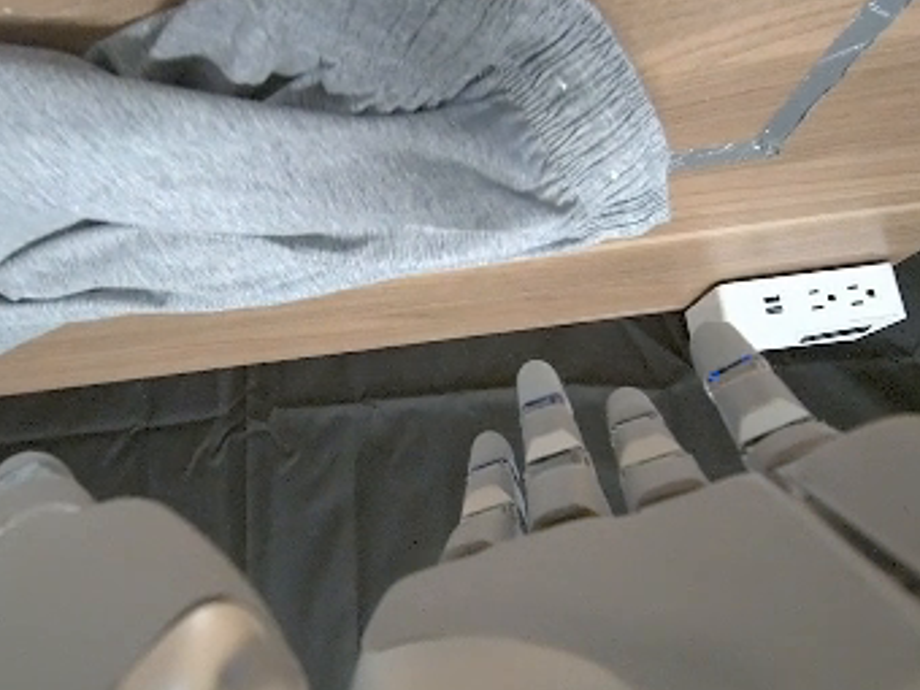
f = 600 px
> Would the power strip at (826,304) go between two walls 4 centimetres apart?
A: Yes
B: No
B
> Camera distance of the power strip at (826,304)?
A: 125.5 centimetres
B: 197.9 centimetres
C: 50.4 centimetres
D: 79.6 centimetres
C
